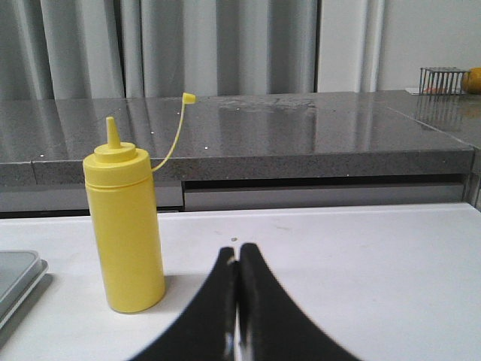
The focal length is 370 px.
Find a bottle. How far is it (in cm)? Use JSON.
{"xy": [117, 171], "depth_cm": 32.1}
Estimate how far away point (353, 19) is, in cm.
109.0
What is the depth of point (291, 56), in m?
1.162
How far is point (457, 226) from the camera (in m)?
0.534
